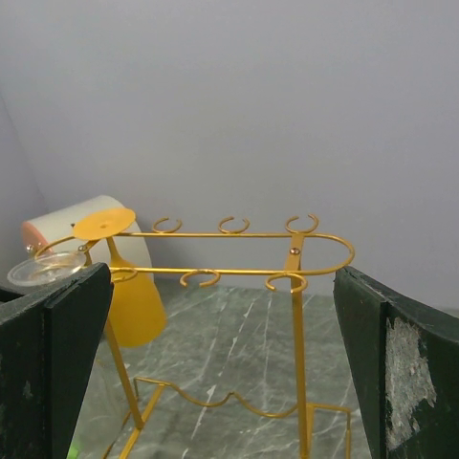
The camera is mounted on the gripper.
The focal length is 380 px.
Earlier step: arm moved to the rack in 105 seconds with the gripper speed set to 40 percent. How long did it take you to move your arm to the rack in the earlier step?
It took 105 seconds.
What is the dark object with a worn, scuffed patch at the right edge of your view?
A gripper finger
Find the left/right offset of the rack at 239,234 relative to the tips of the gripper.
Right by 0.2 inches
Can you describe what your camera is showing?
A gold wire rack with open hooks stands on a grey, marble-patterned surface in front of a plain pale wall, between two dark gripper fingers.
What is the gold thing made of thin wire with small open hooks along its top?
It is a wire rack, the kind used for hanging cups or glasses.
